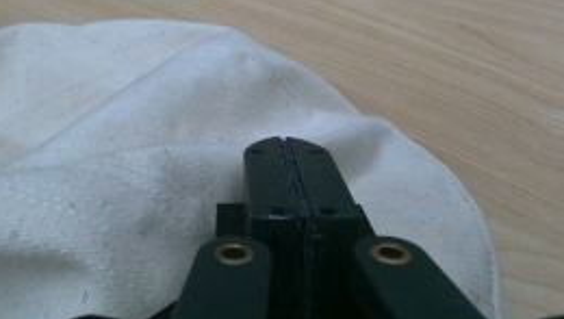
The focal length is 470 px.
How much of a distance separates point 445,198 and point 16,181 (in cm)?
12.3

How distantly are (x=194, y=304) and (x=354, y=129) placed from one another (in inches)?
4.42

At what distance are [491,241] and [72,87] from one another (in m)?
0.163

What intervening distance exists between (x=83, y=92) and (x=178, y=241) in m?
0.099

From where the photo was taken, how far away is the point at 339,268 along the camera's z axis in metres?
0.083

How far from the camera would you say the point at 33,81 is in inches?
7.19

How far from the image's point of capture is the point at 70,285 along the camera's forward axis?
9.5 cm

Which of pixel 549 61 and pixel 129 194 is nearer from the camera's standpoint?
pixel 129 194

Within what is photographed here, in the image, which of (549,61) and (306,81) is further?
(549,61)

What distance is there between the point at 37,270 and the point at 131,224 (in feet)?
0.068

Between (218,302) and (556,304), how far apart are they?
0.134 m

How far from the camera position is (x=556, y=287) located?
0.158 m

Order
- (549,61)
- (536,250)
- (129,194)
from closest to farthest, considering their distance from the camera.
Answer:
(129,194), (536,250), (549,61)

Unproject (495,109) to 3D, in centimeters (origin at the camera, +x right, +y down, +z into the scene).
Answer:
(8.6, -2.0, 19.7)

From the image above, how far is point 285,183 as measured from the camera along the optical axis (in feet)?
0.309

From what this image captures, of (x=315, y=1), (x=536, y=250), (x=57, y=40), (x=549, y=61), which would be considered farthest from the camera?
(x=315, y=1)

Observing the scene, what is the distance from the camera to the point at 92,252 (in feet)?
0.307

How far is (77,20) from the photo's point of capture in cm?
23.6

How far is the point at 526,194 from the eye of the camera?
0.176m

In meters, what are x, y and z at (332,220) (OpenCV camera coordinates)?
(0.009, 0.010, 0.083)

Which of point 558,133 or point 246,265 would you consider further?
point 558,133

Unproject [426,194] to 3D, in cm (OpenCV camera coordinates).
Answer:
(4.5, 1.1, 15.4)

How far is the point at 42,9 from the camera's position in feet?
0.796
